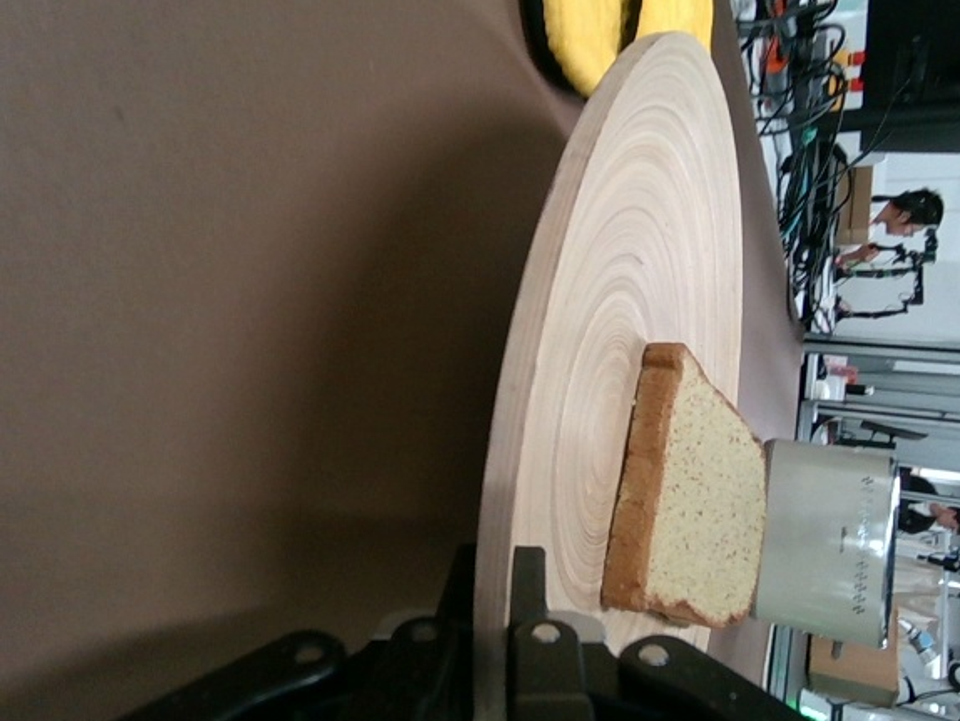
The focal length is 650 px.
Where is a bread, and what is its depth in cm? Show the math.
Position in the image: (689, 514)
Edge pixels: (672, 617), (715, 389)
Span in pixels = sqrt((715 - 672)^2 + (617 - 389)^2) = 232 px
Real span ≈ 10.1 cm
Depth = focal length * real span / span in pixels = 650 * 10.1 / 232 = 28.3 cm
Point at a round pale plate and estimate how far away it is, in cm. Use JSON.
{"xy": [638, 248], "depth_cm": 23.6}
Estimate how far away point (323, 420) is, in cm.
17.3
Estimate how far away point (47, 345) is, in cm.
11.4
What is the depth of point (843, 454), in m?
0.864
